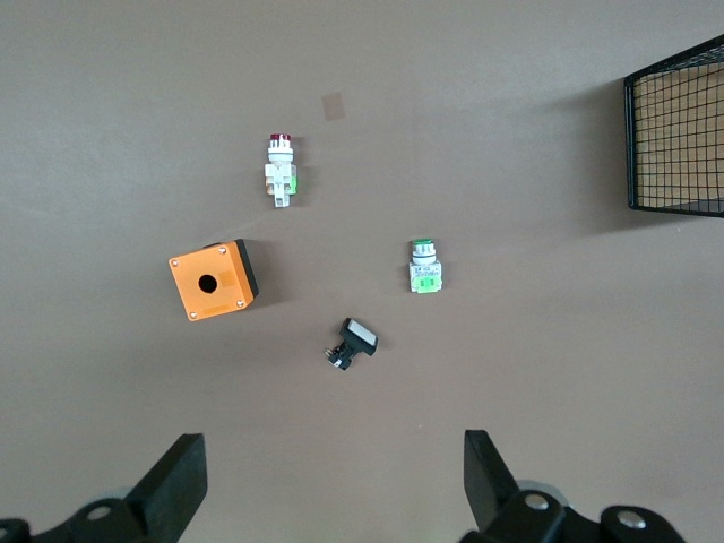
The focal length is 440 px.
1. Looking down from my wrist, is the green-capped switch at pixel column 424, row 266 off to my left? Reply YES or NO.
NO
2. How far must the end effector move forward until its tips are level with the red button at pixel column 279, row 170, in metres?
approx. 0.353m
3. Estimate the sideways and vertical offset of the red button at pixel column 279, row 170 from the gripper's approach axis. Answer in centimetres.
left by 8.9cm, up by 15.4cm
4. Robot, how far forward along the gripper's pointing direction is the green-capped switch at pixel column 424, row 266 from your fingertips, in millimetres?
approx. 375mm
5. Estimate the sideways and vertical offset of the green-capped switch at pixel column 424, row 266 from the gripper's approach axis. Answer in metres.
right by 0.082m, up by 0.042m
